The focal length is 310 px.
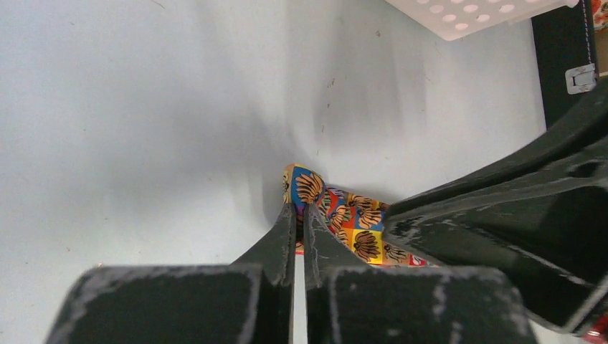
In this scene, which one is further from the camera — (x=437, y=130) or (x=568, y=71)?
(x=568, y=71)

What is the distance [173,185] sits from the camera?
143 mm

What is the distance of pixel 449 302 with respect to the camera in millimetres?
32

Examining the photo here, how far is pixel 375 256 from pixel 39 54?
0.628ft

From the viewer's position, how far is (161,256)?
0.140 meters

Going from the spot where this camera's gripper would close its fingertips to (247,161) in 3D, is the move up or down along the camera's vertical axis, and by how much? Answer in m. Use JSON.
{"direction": "up", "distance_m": 0.024}

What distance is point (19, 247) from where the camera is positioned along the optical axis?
11.4 centimetres

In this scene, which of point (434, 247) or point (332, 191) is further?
point (332, 191)

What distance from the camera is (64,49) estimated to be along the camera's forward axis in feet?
0.401

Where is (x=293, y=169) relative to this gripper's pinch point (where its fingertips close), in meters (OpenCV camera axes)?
(-0.004, -0.019, 0.002)

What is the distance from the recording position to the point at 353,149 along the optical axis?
0.201 m

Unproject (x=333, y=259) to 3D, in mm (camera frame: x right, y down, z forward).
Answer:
(7, 23, 81)

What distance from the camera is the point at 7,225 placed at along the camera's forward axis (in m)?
0.113

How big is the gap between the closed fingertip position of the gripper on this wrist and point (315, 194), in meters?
0.011

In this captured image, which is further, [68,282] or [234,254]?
[234,254]

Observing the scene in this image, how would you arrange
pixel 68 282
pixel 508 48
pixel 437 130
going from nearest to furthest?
pixel 68 282
pixel 437 130
pixel 508 48

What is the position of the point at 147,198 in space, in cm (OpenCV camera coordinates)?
(-7.1, 1.1, 13.7)

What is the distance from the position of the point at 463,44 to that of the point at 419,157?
0.120 metres

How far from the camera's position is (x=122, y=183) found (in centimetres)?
13.2

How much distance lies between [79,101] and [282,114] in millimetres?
93

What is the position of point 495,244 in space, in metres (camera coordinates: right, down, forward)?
(0.082, 0.031, 0.132)

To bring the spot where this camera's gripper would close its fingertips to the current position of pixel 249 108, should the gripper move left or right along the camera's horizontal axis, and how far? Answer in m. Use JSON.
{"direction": "left", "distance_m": 0.028}

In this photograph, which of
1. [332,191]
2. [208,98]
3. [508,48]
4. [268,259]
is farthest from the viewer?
[508,48]

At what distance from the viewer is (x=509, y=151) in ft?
1.025

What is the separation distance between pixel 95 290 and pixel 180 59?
13.7 cm

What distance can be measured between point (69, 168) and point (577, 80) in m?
0.438

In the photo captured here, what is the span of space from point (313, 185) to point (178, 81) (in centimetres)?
8.2
